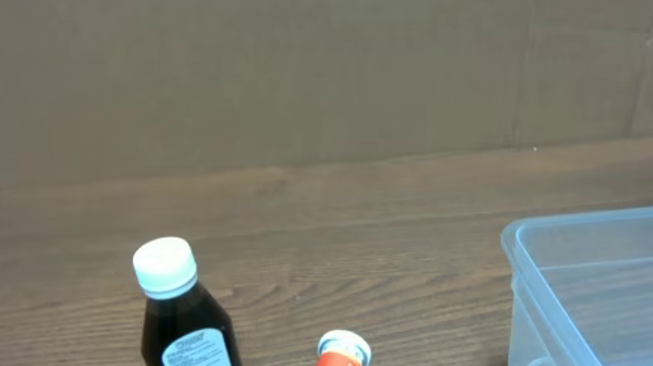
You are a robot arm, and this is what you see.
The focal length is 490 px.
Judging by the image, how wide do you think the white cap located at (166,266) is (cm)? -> 2.9 centimeters
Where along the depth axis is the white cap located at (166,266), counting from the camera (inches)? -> 9.9 inches
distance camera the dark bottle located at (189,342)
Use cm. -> 26.7 centimeters
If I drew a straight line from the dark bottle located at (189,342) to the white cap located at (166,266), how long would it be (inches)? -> 1.8 inches
